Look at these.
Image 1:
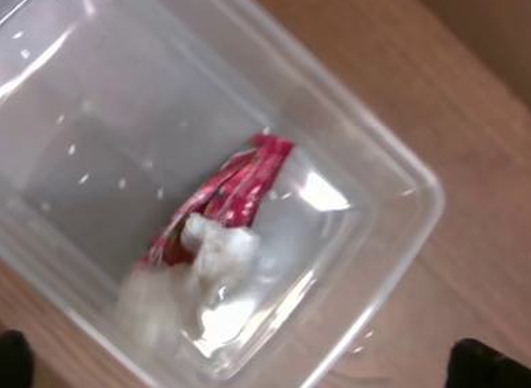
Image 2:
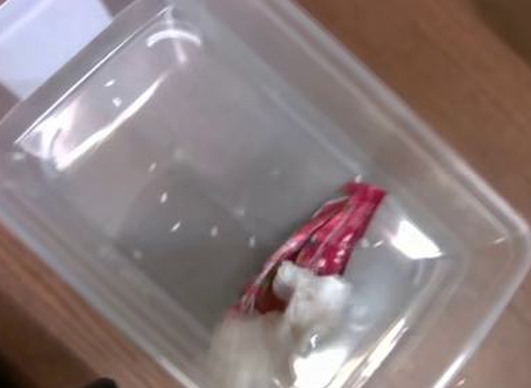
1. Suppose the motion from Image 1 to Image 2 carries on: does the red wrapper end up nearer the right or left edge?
right
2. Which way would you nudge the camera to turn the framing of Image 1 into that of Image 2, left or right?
left
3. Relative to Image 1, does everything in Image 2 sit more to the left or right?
right
